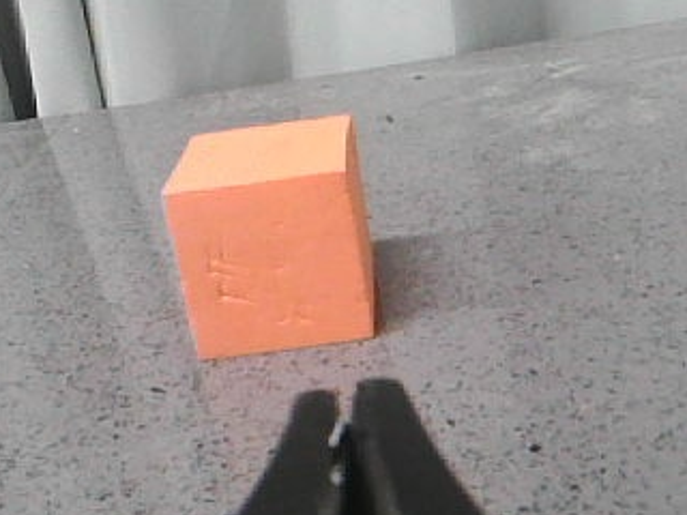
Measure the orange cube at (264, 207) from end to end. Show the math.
Actual size ~ 8.0 cm
Endpoints: (253, 126), (285, 347)
Size in the image = sqrt((285 - 253)**2 + (347 - 126)**2) = 223 px
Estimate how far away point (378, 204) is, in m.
0.459
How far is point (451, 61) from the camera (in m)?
0.657
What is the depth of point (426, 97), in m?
0.594
